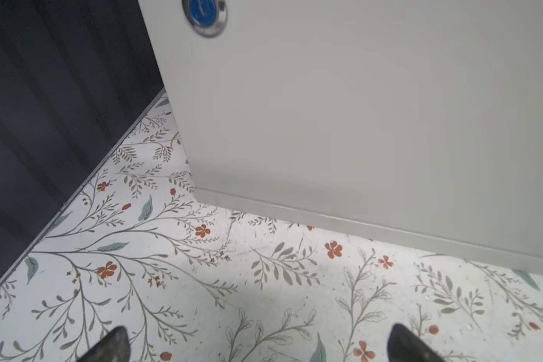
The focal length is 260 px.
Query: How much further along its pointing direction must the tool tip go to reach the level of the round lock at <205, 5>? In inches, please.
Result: 4.3
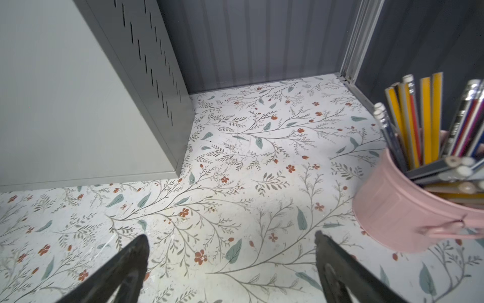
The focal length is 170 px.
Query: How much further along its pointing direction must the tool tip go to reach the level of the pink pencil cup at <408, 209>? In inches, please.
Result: 2.5
